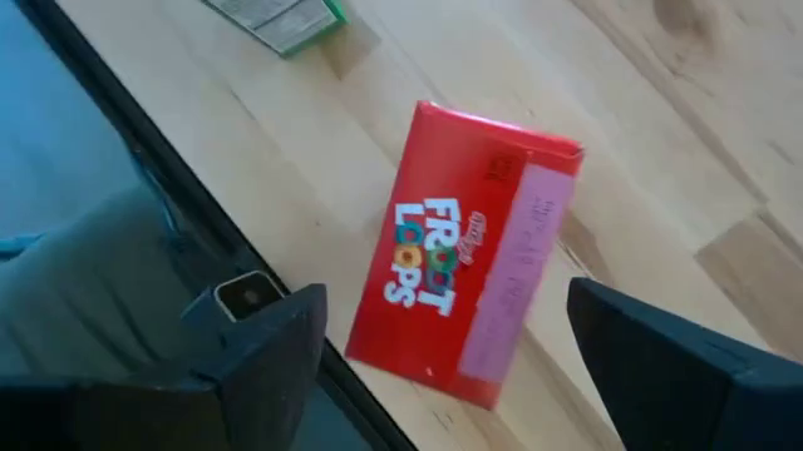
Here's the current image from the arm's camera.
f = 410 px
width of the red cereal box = 1.6 in
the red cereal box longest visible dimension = 2.7 in
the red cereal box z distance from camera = 3.9 in
